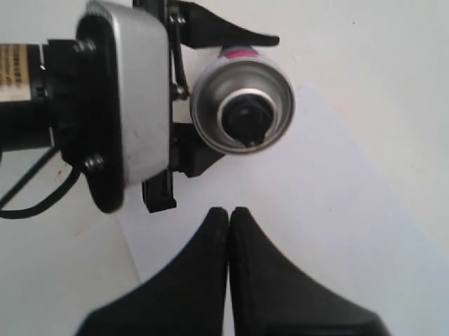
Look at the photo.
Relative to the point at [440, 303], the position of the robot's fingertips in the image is higher.
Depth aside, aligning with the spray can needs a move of 0.9cm to the right and 3.7cm up.
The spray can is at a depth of 18.2cm.
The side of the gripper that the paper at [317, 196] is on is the right.
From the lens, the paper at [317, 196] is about 29.7cm away.
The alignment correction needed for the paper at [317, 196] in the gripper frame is 8.1cm to the right and 6.4cm down.
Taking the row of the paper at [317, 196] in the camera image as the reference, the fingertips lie below it.
